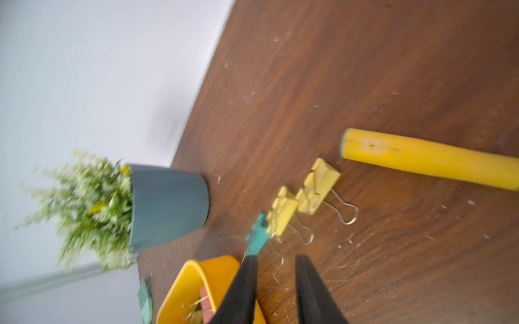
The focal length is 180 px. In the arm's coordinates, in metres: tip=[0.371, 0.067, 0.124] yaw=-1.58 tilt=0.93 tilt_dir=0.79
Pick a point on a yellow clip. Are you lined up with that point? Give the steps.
Yellow clip: pixel (321, 179)
Spot straight below the gripper: (348, 233)
Error right in the picture: about -0.019 m
Error up in the picture: about 0.048 m
Picture right, in the arm's axes = (cos(yaw), sin(yaw)) = (cos(-1.58), sin(-1.58)) = (-0.009, -1.000)
Picture up, in the arm's axes = (-sin(yaw), cos(yaw)) = (1.000, -0.009)
Move = error right * picture right + error up * picture up = -0.019 * (-0.009, -1.000) + 0.048 * (1.000, -0.009) = (0.048, 0.019) m
Goal = tip + move = (0.371, 0.067) + (0.048, 0.019) = (0.419, 0.086) m
Distance to move = sqrt(0.048^2 + 0.019^2) = 0.052 m
Lined up (within 0.02 m)? 0.052 >= 0.02, so no
